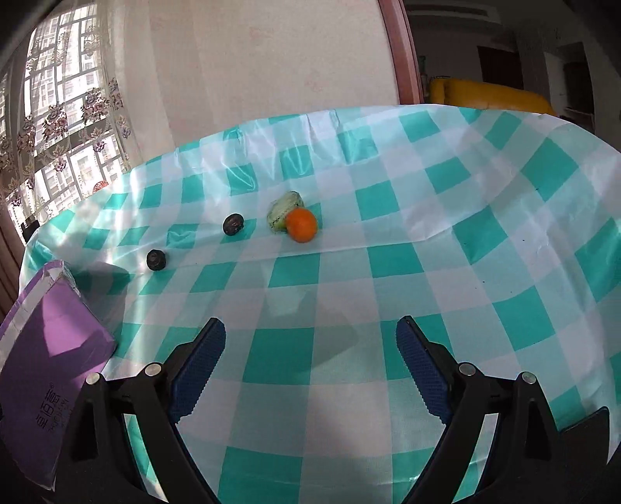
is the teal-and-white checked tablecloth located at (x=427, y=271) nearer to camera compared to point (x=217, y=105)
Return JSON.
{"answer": true}
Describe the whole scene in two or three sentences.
The jaws of a black gripper reach in from the bottom of the view over a surface covered with a checked cloth. A few small produce-like items lie on the cloth, and a purple object with printed writing is at the left. Behind are a window with a sheer patterned curtain, a pale wall, and an opening into a darker area with something yellow in it.
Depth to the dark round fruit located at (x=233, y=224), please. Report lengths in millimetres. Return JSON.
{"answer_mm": 363}
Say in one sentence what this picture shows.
A two-fingered gripper is held over a checked cloth with a few fruit-like items on it, in a room with a curtained window.
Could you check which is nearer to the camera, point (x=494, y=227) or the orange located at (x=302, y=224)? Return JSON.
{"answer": "point (x=494, y=227)"}
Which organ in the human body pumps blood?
The heart
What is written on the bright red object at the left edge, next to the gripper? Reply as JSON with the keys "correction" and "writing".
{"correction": "The object at the left edge is purple, not bright red.", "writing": "Small dark printed characters, too unclear to read"}
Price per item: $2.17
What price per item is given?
$2.17
